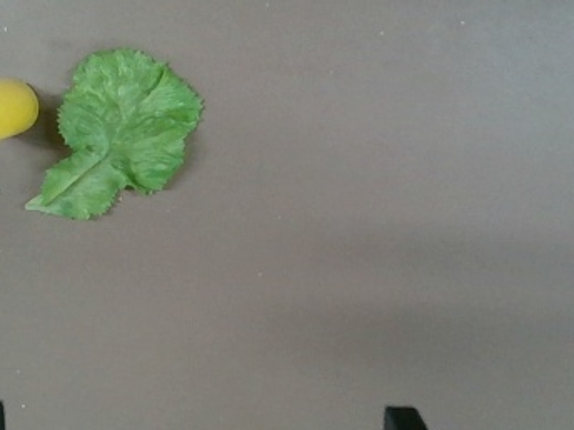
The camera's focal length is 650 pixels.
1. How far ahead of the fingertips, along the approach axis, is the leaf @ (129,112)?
38.8 centimeters.
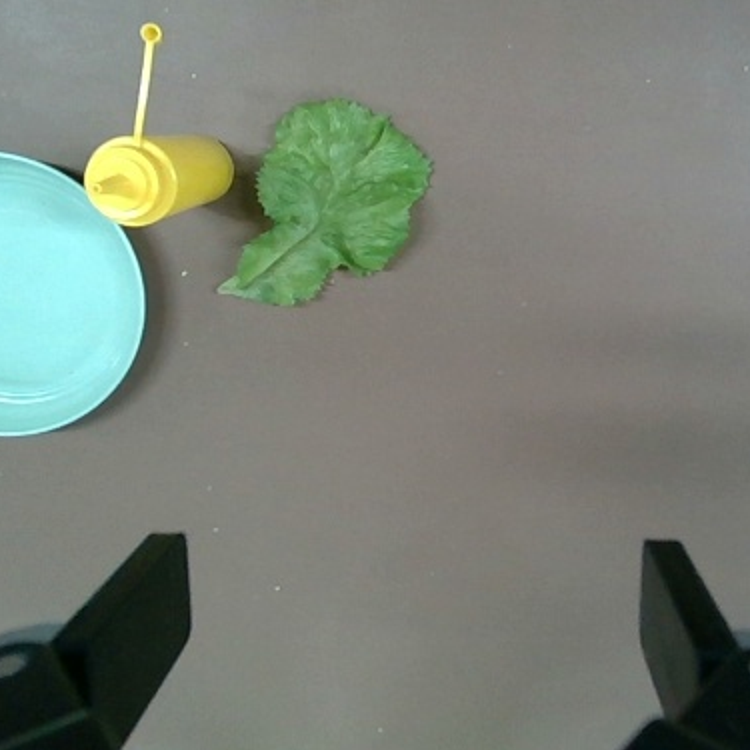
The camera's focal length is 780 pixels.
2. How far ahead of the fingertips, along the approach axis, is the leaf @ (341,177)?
38.6 centimeters.
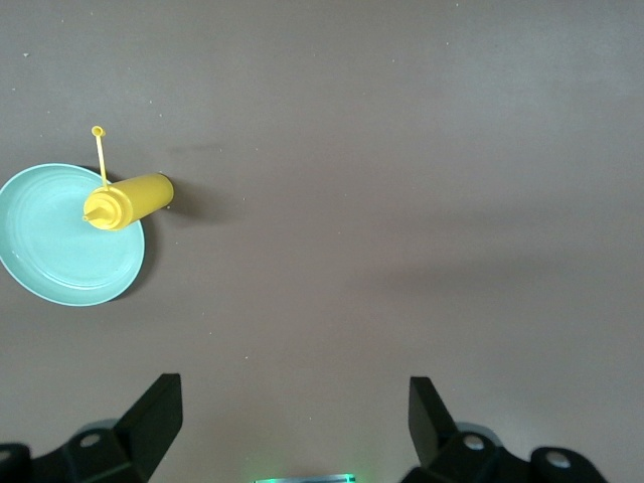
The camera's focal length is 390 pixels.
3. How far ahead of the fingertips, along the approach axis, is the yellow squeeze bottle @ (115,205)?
23.8 centimeters.
